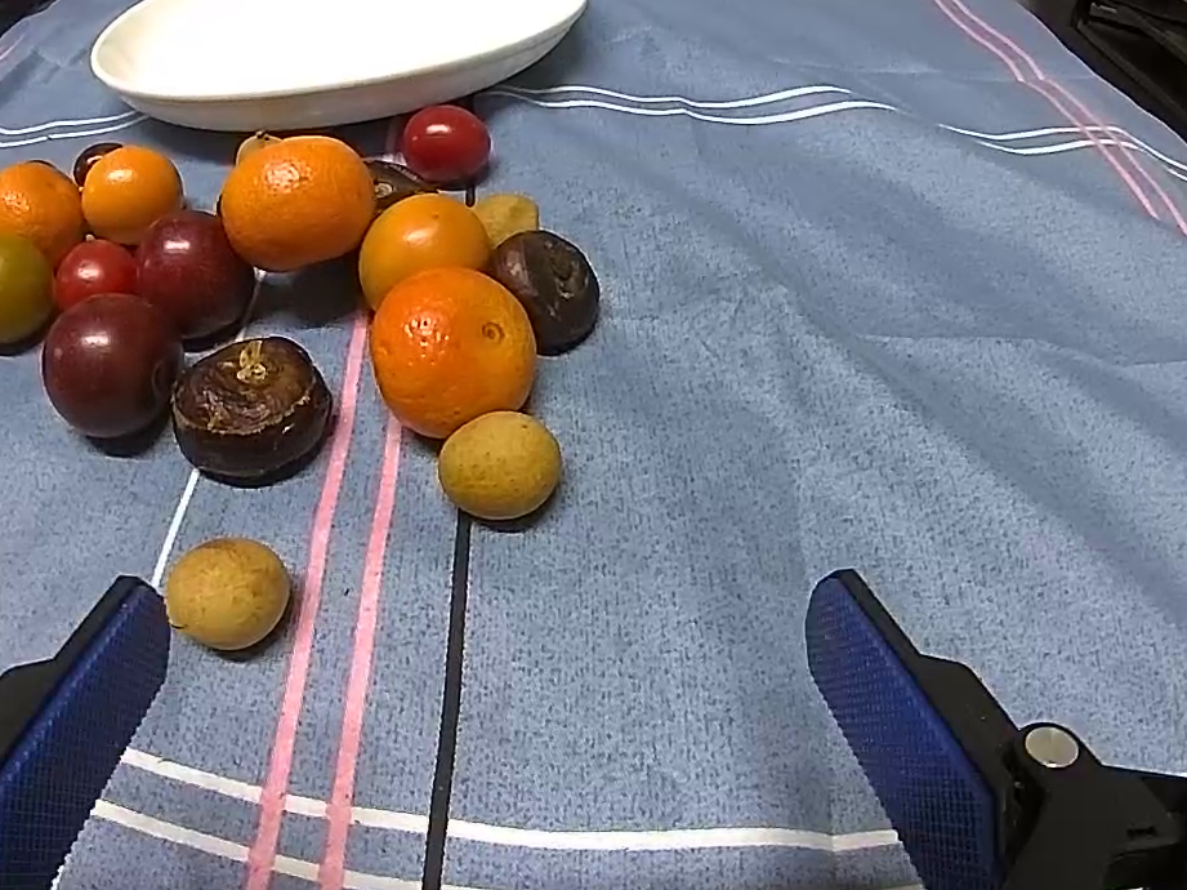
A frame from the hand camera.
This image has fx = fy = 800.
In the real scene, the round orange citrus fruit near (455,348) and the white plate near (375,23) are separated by 295 mm, point to point.
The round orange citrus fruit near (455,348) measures 40 mm across.
